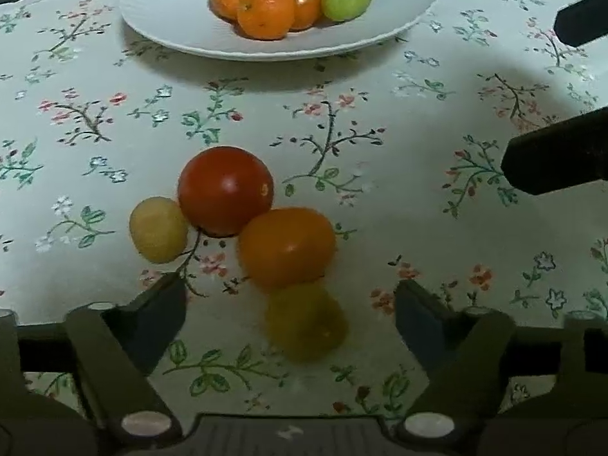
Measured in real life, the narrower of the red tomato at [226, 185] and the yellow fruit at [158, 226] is the yellow fruit.
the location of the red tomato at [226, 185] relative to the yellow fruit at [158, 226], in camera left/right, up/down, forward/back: 2.8 cm right, 1.7 cm up and 0.1 cm back
